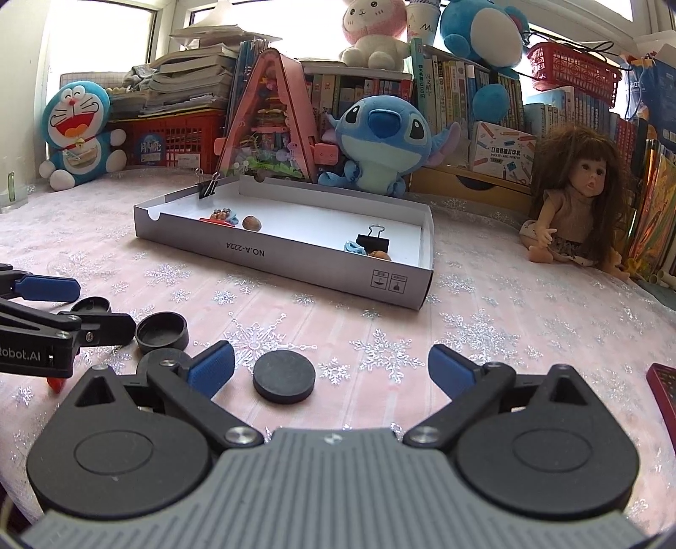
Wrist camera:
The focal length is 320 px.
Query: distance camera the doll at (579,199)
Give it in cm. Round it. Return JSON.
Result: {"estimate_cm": 37}
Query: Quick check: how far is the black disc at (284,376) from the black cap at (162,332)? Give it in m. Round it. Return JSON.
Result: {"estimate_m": 0.08}
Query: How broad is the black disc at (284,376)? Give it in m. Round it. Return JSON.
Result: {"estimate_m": 0.03}
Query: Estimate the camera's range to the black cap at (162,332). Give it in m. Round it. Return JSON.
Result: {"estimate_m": 0.17}
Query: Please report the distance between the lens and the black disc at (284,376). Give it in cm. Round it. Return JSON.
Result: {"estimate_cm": 15}
